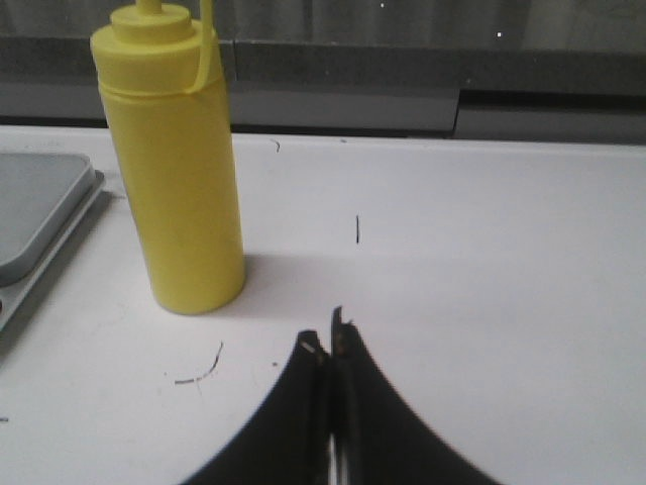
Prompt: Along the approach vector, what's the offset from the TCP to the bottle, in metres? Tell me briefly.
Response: 0.156 m forward.

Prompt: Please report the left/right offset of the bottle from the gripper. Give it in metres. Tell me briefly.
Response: Roughly 0.079 m left.

